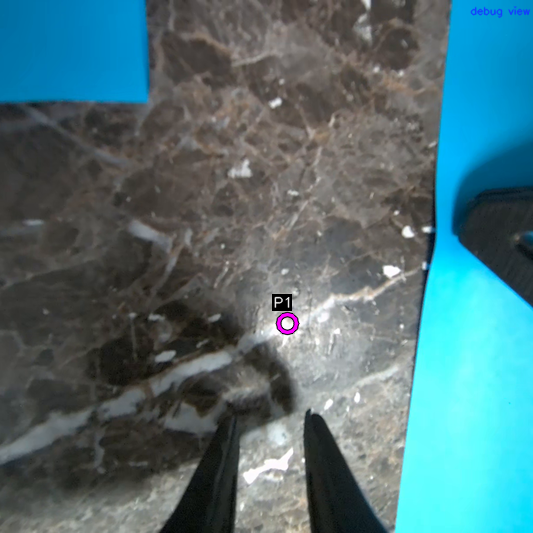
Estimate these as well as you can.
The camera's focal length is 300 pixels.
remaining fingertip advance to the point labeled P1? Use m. 0.014 m
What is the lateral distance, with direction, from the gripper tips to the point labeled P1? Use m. 0.006 m to the right
